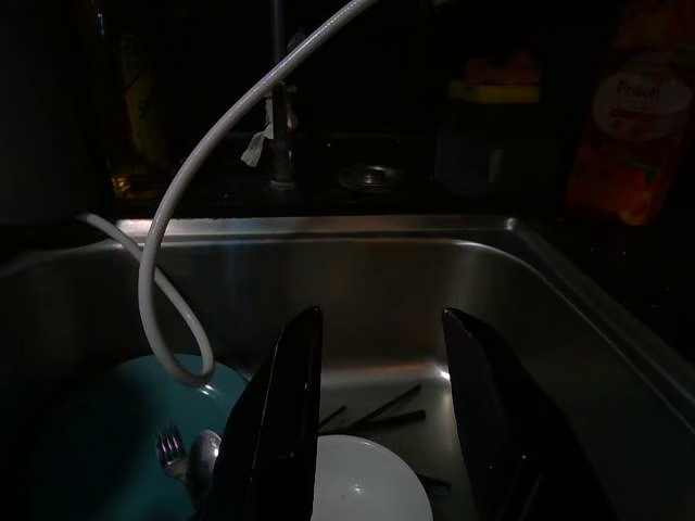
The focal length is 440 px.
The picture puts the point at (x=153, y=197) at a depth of 456 mm.
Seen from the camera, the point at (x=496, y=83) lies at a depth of 441 mm.
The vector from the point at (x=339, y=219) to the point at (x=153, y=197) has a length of 195 mm.
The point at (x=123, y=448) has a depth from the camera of 416 mm.
